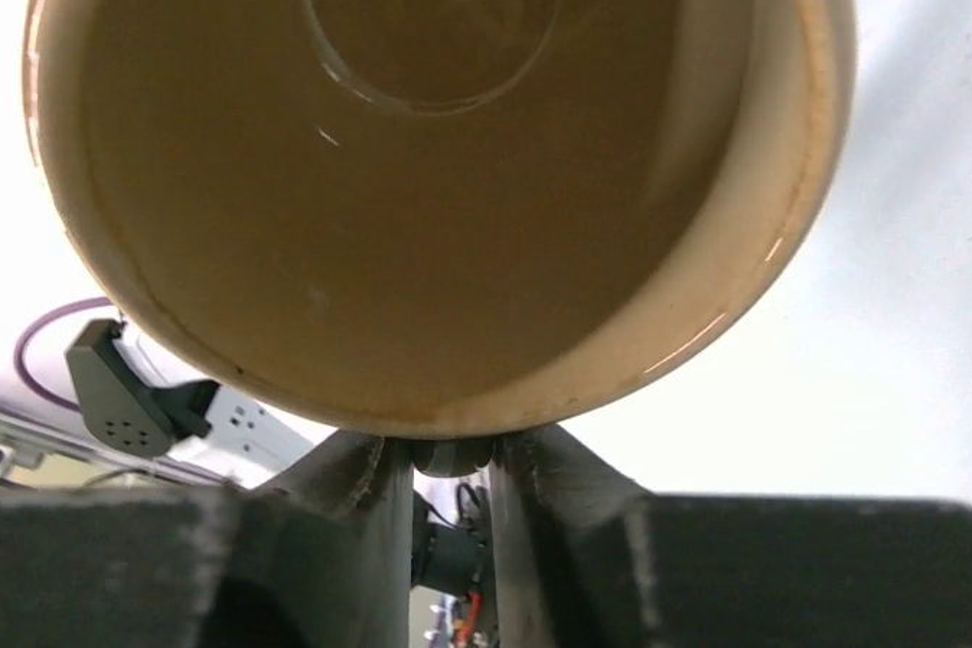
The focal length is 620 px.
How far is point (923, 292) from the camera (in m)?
0.310
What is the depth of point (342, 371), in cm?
10.5
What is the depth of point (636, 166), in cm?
11.6
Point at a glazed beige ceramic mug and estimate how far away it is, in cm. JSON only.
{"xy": [436, 178], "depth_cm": 13.6}
